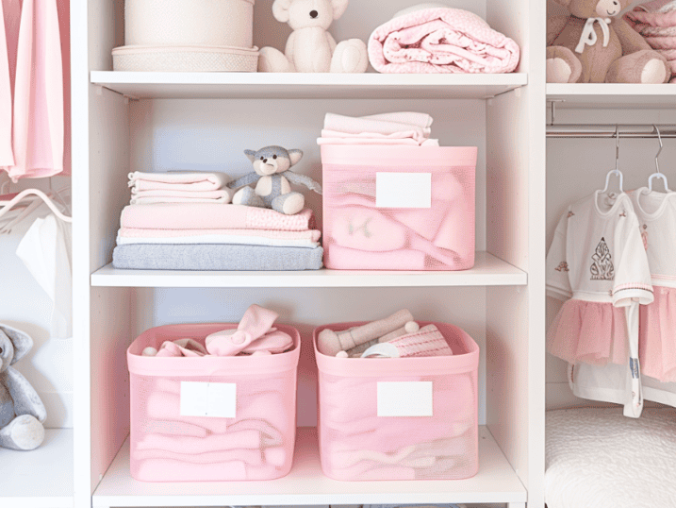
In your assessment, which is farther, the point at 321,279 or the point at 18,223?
the point at 18,223

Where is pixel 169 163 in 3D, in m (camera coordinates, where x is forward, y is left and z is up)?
(1.67, 0.38, 0.20)

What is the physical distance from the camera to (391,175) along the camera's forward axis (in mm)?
1318

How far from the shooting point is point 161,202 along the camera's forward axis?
143 centimetres

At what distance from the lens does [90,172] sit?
4.28 ft

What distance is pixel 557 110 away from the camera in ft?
5.42

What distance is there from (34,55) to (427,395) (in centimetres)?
100

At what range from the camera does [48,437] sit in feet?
5.64

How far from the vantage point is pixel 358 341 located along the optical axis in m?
1.52

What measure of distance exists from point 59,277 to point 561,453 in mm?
1053

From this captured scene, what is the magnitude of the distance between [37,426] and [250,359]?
618mm

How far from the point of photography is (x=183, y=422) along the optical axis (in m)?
1.34

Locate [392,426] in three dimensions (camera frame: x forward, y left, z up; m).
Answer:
(1.33, -0.10, -0.31)

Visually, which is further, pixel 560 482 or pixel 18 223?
pixel 18 223

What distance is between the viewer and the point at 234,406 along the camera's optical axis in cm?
133

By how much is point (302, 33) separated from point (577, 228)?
696mm

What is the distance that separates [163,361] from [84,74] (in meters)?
0.52

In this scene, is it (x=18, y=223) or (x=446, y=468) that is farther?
(x=18, y=223)

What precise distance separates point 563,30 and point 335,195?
2.03 ft

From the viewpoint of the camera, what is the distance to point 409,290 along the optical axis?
1.70 m

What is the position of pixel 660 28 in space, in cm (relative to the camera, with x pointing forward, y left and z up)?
(146, -66, 46)
